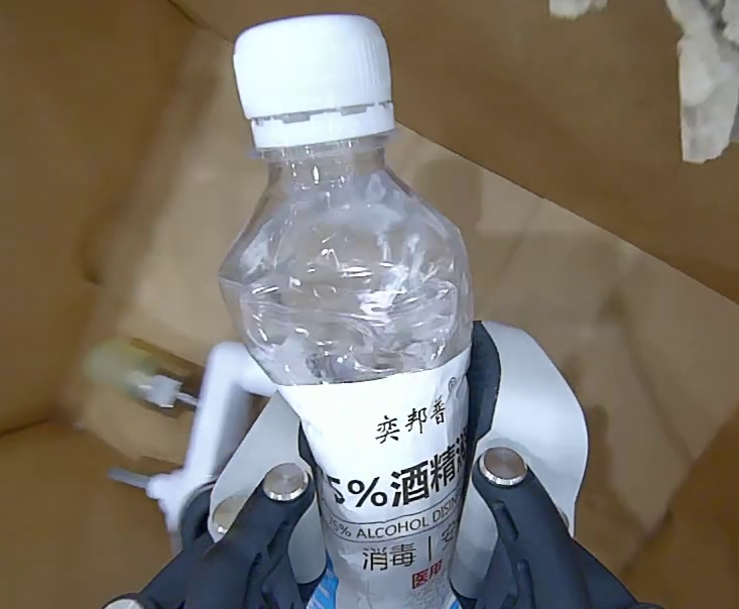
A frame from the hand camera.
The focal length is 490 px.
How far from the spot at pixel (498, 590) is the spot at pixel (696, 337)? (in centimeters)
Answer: ~16.5 cm.
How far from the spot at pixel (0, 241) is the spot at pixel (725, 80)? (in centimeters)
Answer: ~23.5 cm.
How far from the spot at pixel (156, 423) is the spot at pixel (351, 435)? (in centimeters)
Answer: ~20.7 cm.
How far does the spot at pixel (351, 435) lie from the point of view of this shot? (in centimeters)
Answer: ~8.5 cm.
